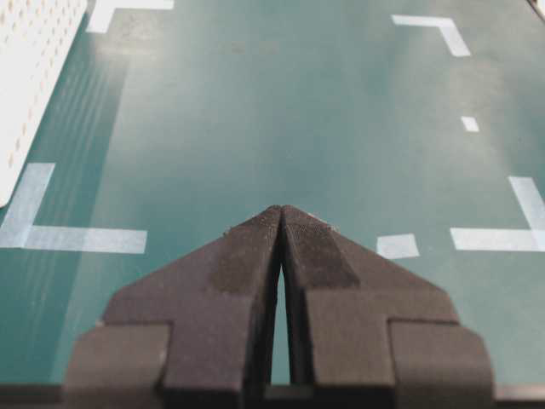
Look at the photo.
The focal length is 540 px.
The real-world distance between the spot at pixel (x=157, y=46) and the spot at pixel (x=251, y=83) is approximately 93 millimeters.
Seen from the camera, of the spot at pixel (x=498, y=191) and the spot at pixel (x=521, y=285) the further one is the spot at pixel (x=498, y=191).
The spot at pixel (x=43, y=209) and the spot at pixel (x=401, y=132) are 257 millimeters apart.
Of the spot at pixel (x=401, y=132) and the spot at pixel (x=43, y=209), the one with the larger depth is the spot at pixel (x=401, y=132).
